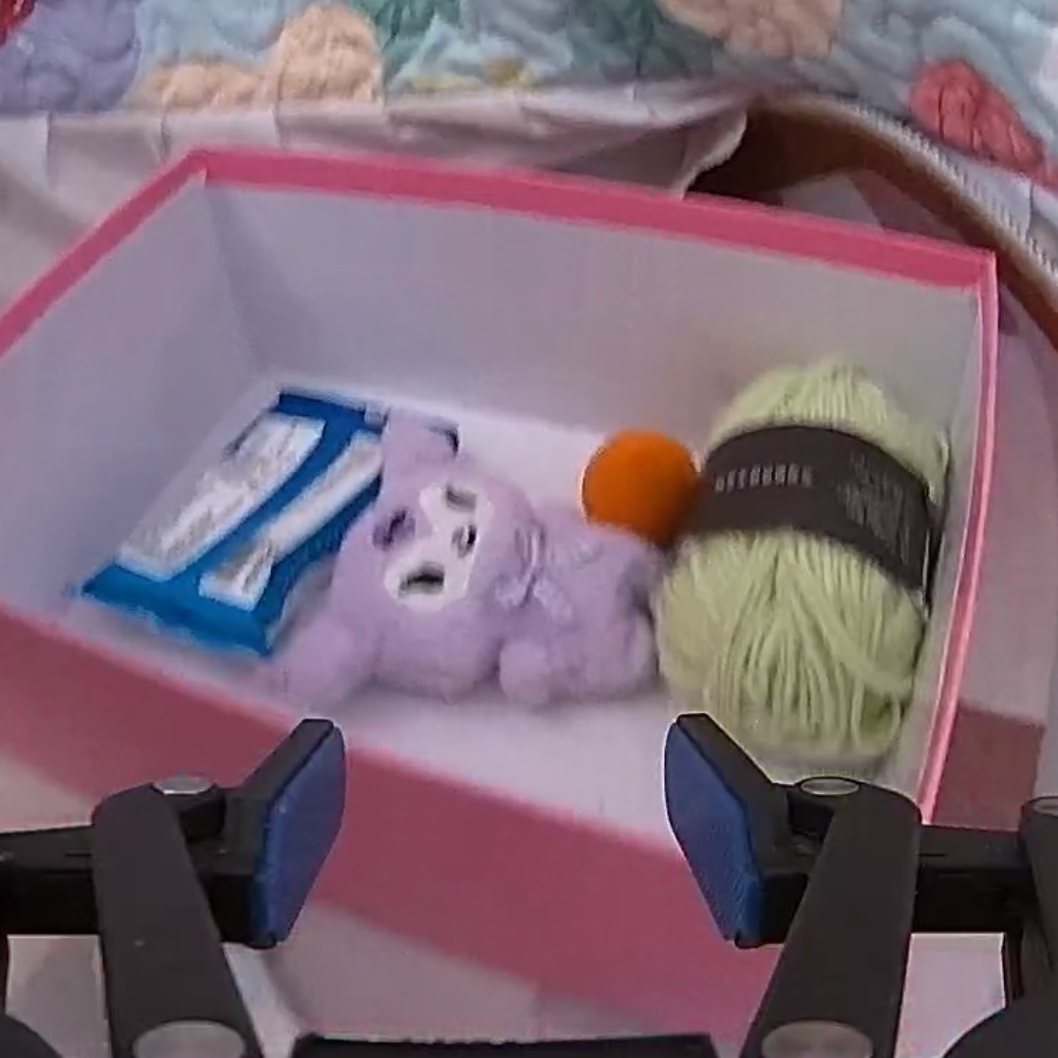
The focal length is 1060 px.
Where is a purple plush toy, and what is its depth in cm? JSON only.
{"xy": [461, 585], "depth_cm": 30.8}
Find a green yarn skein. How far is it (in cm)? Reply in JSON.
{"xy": [786, 636], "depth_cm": 25.8}
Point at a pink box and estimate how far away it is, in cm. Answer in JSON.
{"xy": [548, 314], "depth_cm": 36.1}
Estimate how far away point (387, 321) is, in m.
0.395
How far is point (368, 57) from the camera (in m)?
0.384
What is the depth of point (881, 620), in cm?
25.6
